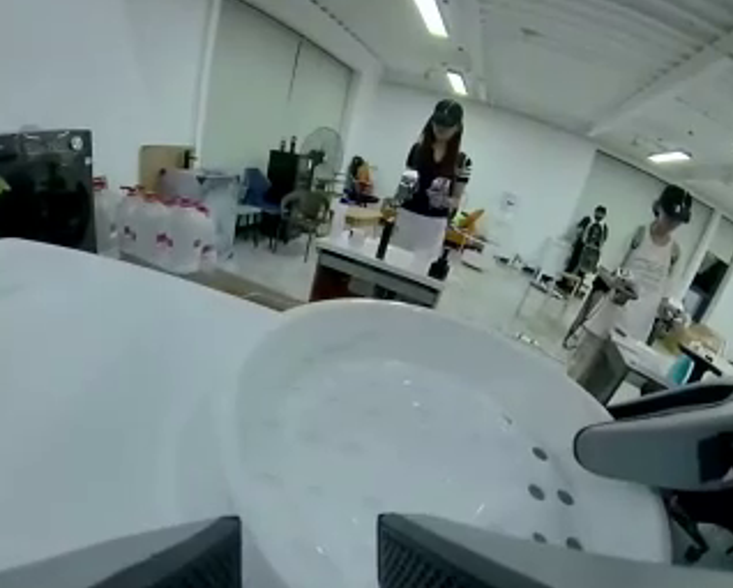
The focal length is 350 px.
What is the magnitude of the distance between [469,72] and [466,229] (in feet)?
7.98

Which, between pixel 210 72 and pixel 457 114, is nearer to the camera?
pixel 457 114

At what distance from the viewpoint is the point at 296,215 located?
398.1 cm

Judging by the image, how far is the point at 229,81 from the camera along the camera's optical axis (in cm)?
311.0

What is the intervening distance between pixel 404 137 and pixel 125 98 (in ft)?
15.72

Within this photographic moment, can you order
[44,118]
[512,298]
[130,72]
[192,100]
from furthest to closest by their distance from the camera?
[512,298], [192,100], [130,72], [44,118]

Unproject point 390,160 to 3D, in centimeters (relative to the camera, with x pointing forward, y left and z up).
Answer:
(618.4, -46.3, 238.1)

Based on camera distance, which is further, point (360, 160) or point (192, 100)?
point (360, 160)

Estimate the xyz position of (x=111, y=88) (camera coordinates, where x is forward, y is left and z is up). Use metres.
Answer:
(1.953, 1.729, 1.562)

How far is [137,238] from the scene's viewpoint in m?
2.05

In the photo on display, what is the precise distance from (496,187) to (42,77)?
19.863ft

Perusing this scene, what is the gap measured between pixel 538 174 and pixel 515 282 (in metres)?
1.95

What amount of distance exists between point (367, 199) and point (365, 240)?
500.4 centimetres

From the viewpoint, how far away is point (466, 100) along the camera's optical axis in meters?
5.69

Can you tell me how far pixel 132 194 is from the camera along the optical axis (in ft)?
6.77

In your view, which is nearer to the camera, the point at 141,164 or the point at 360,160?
the point at 141,164

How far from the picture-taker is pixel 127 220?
2.02 m

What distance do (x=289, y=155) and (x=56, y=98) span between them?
2525 millimetres

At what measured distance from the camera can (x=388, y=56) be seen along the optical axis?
5.21m

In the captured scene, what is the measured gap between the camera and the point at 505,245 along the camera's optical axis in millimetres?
6014

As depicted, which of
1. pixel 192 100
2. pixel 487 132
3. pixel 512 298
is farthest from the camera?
pixel 487 132

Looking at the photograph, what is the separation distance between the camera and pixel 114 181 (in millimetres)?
2231

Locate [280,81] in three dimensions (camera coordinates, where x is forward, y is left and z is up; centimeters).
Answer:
(387.1, 94.7, 258.9)
